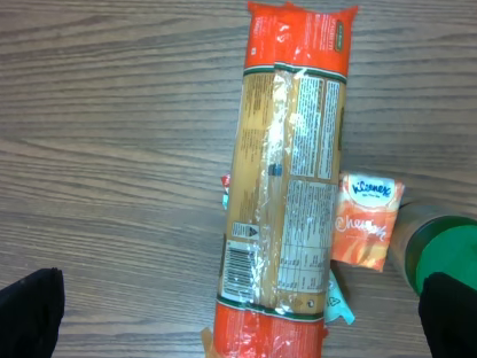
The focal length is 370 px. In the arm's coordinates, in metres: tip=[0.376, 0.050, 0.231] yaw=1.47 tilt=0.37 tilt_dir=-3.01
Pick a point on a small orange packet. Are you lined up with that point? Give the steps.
Small orange packet: pixel (368, 195)
Where the gripper would land: (268, 184)
Gap right in the picture: about 0.079 m
Gap up in the picture: about -0.011 m
Picture right, in the arm's axes = (cos(yaw), sin(yaw)) = (cos(1.47), sin(1.47)) = (0.101, 0.995)
Picture up, in the arm's axes = (-sin(yaw), cos(yaw)) = (-0.995, 0.101)
Move = gap right * picture right + gap up * picture up = 0.079 * (0.101, 0.995) + (-0.011) * (-0.995, 0.101) = (0.019, 0.077) m
New position = tip + move = (0.376, 0.050) + (0.019, 0.077) = (0.395, 0.127) m
Distance to move = sqrt(0.019^2 + 0.077^2) = 0.079 m
Lined up (within 0.02 m)? 0.079 >= 0.02, so no
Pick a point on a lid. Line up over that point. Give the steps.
Lid: pixel (470, 253)
Where the gripper would land: (268, 184)
Gap right in the picture: about 0.129 m
Gap up in the picture: about -0.036 m
Picture right, in the arm's axes = (cos(yaw), sin(yaw)) = (cos(1.47), sin(1.47)) = (0.101, 0.995)
Picture up, in the arm's axes = (-sin(yaw), cos(yaw)) = (-0.995, 0.101)
Move = gap right * picture right + gap up * picture up = 0.129 * (0.101, 0.995) + (-0.036) * (-0.995, 0.101) = (0.049, 0.125) m
New position = tip + move = (0.376, 0.050) + (0.049, 0.125) = (0.425, 0.175) m
Distance to move = sqrt(0.049^2 + 0.125^2) = 0.134 m
Already lined up (within 0.02 m)? 0.134 >= 0.02, so no
